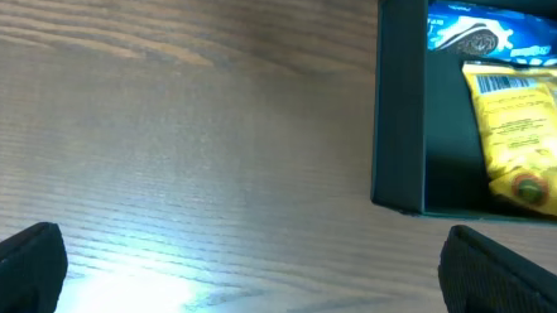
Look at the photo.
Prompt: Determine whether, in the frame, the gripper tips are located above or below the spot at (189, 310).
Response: above

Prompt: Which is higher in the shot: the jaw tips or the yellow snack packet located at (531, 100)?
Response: the yellow snack packet located at (531, 100)

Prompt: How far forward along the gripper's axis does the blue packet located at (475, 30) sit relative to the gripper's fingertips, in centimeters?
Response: 24.6

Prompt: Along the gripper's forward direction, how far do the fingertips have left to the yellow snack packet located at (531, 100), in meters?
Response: 0.225

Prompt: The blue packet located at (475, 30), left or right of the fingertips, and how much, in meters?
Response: right 0.181

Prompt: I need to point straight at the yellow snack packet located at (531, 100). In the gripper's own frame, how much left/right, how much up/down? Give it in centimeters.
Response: right 22.8, down 7.2

